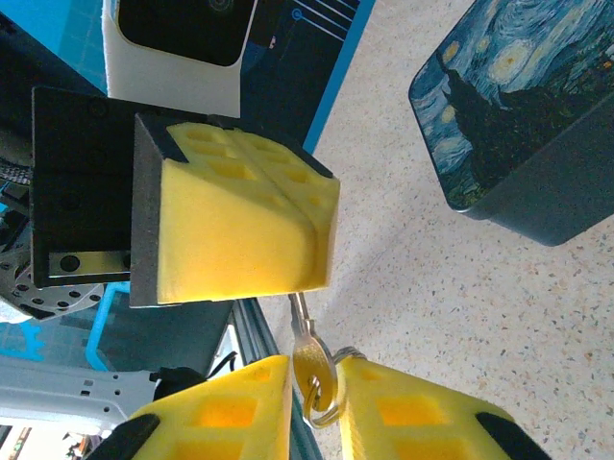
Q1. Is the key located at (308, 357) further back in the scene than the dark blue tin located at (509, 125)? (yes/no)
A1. no

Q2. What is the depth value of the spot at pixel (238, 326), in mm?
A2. 688 mm

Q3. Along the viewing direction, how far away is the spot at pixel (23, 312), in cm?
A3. 24.1 cm

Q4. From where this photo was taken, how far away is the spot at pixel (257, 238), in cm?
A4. 8.0 cm

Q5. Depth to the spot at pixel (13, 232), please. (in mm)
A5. 229 mm

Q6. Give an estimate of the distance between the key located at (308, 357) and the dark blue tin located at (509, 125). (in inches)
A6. 6.0 in

